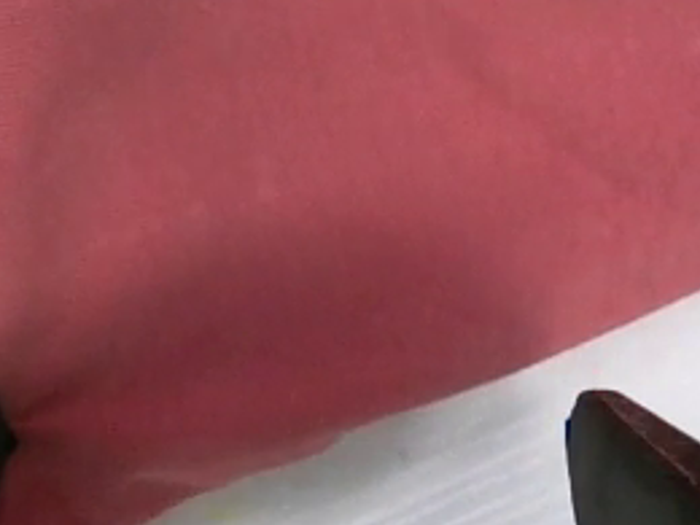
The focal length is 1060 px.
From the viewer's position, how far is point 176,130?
0.462 feet

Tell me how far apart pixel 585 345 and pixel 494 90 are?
1.91 inches

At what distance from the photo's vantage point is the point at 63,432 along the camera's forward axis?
0.15 m

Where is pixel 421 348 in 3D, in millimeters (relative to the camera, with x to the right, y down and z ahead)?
(11, 13, 161)

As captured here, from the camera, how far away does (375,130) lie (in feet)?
0.49

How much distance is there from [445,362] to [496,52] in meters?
0.05

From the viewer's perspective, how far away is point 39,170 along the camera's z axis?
13.6 centimetres

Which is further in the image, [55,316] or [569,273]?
[569,273]

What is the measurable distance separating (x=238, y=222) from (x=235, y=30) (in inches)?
1.02

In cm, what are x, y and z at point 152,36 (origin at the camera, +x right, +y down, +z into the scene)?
(-2.6, -2.9, 13.6)

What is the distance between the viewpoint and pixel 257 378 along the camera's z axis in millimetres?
154

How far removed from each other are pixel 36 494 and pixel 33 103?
0.185 feet

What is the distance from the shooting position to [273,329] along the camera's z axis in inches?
6.01

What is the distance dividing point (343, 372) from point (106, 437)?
0.117 ft

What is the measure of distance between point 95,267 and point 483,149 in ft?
0.19

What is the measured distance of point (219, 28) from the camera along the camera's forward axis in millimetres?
138

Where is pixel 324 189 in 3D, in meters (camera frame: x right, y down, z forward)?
(-0.004, -0.010, 0.150)

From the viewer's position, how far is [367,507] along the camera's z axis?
0.17 m

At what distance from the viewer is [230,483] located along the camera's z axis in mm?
163
